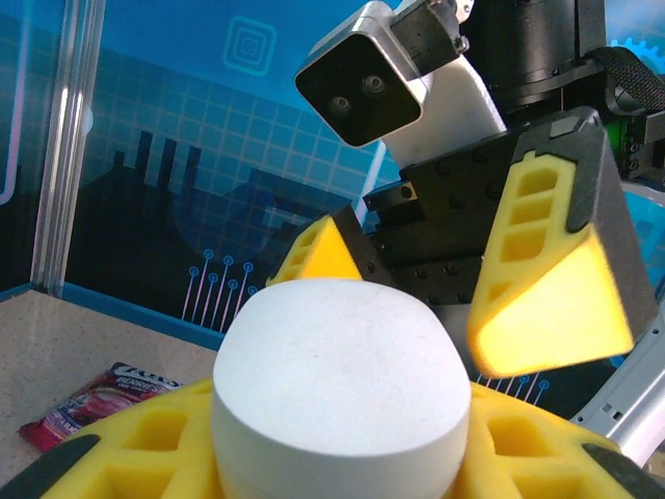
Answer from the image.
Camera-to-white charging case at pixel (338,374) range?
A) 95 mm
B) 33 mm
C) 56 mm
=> C)
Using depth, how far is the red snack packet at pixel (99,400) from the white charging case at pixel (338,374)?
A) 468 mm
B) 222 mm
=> A)
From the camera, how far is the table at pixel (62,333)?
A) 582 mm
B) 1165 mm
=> A)
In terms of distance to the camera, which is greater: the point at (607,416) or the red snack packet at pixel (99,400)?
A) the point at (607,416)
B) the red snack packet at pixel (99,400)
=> B)
